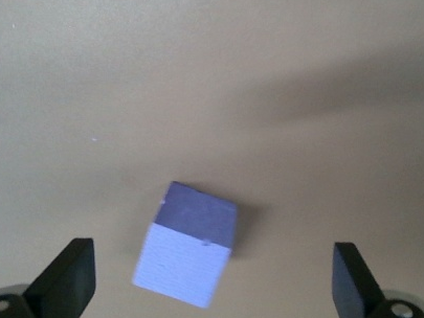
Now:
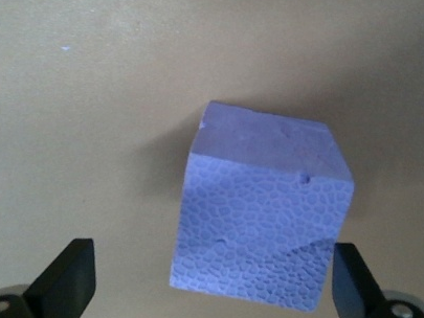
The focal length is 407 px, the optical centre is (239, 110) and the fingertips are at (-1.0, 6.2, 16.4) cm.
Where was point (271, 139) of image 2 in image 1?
[199, 214]
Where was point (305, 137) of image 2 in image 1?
[218, 214]
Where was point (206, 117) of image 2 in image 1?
[167, 195]
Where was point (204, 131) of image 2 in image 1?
[163, 206]
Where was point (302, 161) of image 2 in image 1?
[209, 232]
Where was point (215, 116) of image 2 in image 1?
[172, 194]
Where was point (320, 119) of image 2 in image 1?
[233, 199]
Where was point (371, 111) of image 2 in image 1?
[262, 200]
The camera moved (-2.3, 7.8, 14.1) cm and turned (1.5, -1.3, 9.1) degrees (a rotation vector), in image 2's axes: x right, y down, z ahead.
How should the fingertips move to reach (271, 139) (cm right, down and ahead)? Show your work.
In image 1: (199, 214)
Lens distortion: small
Corrected for the turn = (199, 214) rotated by (-1.5, 1.3, -9.1) degrees = (226, 230)
Parallax in y = 230 − 139 = 91 px
Pixels from centre = 230 − 110 = 120 px
Depth = (focal length × move down − pixels from centre × move ahead) / parallax = (407 × 7.8 − 120 × 14.1) / 91 = (3174.6 − 1692) / 91 = 1482.6 / 91 = 16.3 cm
Right of the camera = (x − centre x) × depth / focal length = (271 − 239) × 16.3 / 407 = 1.3 cm
Down from the camera = (y − centre y) × depth / focal length = (139 − 110) × 16.3 / 407 = 1.2 cm
Offset = (right, down, depth) − fingertips = (1.3, 1.2, 16.3) − (-1.0, 6.2, 16.4) = (2.3, -5.0, -0.1) cm
Would the fingertips close on that exact spot? no
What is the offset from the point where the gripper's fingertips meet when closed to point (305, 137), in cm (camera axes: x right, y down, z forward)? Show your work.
In image 1: (218, 214)
Lens distortion: small
Corrected for the turn = (218, 214) rotated by (-1.5, 1.3, -9.1) degrees = (245, 227)
Parallax in y = 227 − 137 = 90 px
Pixels from centre = 227 − 110 = 117 px
Depth = (focal length × move down − pixels from centre × move ahead) / parallax = (407 × 7.8 − 117 × 14.1) / 90 = (3174.6 − 1649.7) / 90 = 1524.9 / 90 = 16.9 cm
Right of the camera = (x − centre x) × depth / focal length = (305 − 239) × 16.9 / 407 = 2.7 cm
Down from the camera = (y − centre y) × depth / focal length = (137 − 110) × 16.9 / 407 = 1.1 cm
Offset = (right, down, depth) − fingertips = (2.7, 1.1, 16.9) − (-1.0, 6.2, 16.4) = (3.7, -5.1, 0.5) cm
Would the fingertips close on that exact spot? no
